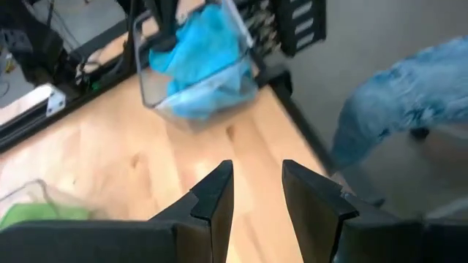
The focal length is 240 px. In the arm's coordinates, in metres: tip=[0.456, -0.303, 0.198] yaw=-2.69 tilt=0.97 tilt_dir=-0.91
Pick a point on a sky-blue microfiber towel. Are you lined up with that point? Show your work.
Sky-blue microfiber towel: pixel (205, 55)
Spot straight below the gripper: (297, 243)
Gap right in the picture ≈ -0.077 m
Gap up in the picture ≈ 0.216 m
Picture right, in the arm's axes = (cos(yaw), sin(yaw)) = (cos(-2.69), sin(-2.69)) = (-0.900, -0.436)
Picture up, in the arm's axes = (-sin(yaw), cos(yaw)) = (0.436, -0.900)
Move = gap right · picture right + gap up · picture up = -0.077 · (-0.900, -0.436) + 0.216 · (0.436, -0.900) = (0.163, -0.161) m
Target = tip + move = (0.456, -0.303) + (0.163, -0.161) = (0.619, -0.464) m
Length of the move = √(0.163² + (-0.161)²) = 0.229 m
Lined up (within 0.02 m)? 0.229 ≥ 0.02, so no
